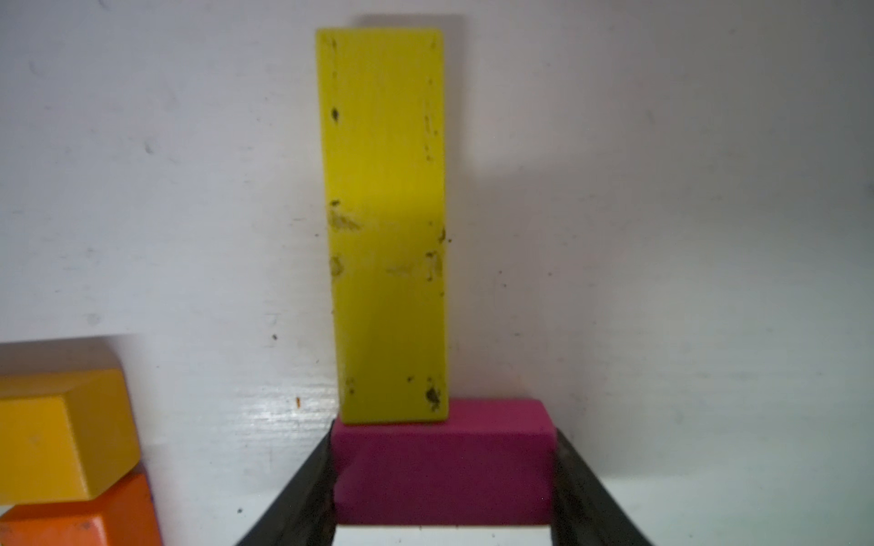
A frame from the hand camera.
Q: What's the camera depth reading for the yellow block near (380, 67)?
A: ~6.6 cm
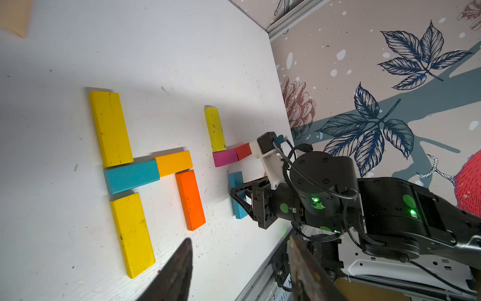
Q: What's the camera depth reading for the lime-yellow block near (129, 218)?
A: ~21.0 cm
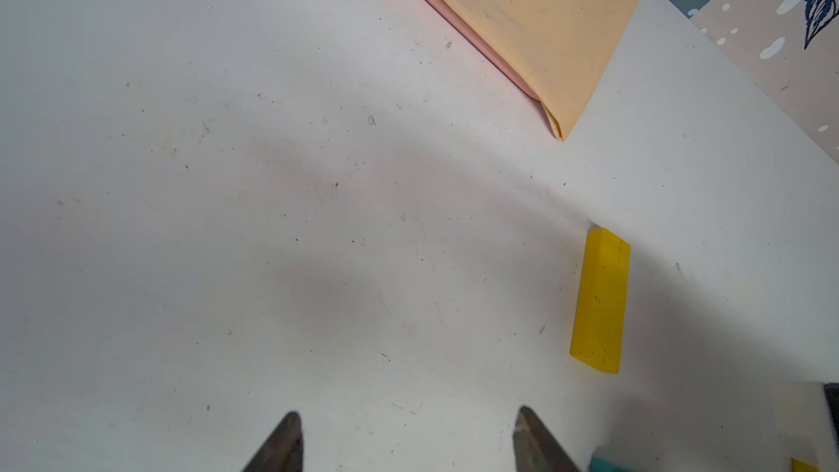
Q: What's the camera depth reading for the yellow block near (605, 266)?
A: ~26.0 cm
